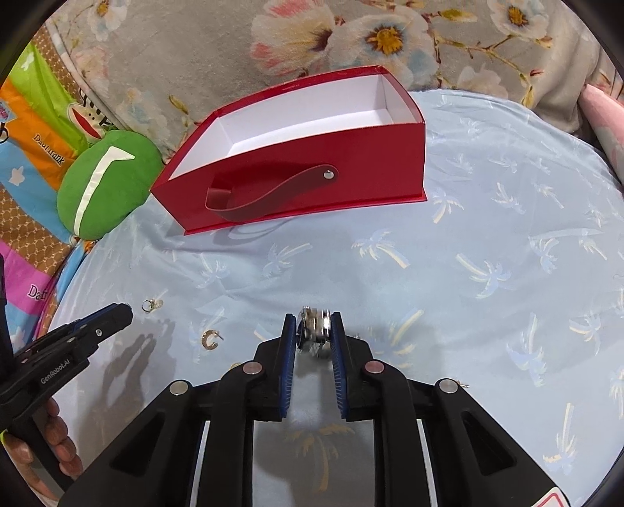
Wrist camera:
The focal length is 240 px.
Between the spot at (300,202) and the silver watch @ (315,328), the nearer to the camera turns out to be the silver watch @ (315,328).
The real-world distance between the spot at (130,163) and the silver watch @ (315,328) is approximately 68cm.
From the lens, the spot at (381,181) is about 23cm away.
The scene depth at the spot at (130,163) is 48cm.
